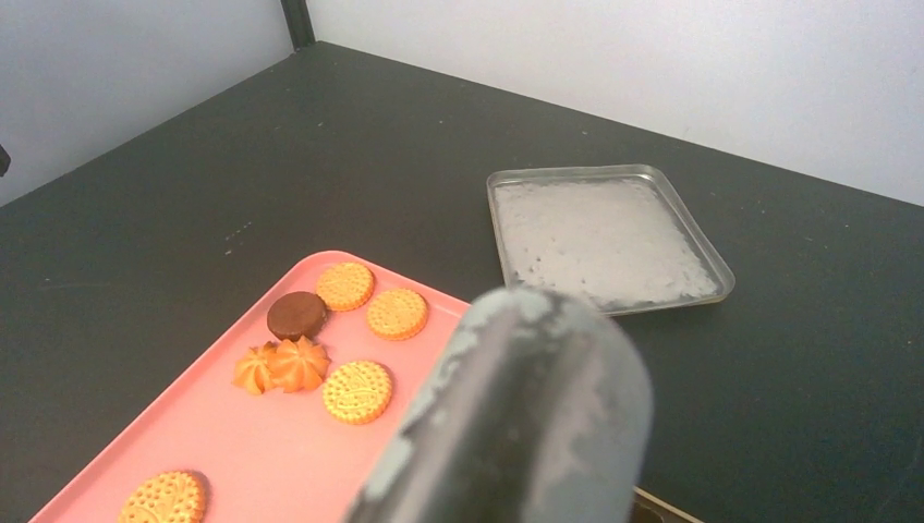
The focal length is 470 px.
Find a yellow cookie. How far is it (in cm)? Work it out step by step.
Position in the image: (396, 315)
Opposite edges: (367, 314), (427, 314)
Size in the image = 427 − 367 = 60 px
Actual size ≈ 4.7 cm
Distance = focal length × actual size / size in the image = 470 × 4.7 / 60 = 36.8 cm
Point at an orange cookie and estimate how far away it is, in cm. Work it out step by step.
Position in the image: (357, 386)
Opposite edges: (323, 392), (391, 392)
Size in the image = 391 − 323 = 68 px
Actual size ≈ 4.8 cm
Distance = focal length × actual size / size in the image = 470 × 4.8 / 68 = 33.2 cm
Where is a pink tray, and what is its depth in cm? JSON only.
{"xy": [283, 462], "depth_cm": 30.6}
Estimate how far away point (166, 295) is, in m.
0.41
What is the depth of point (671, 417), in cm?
31.9
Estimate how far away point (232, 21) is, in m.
0.71
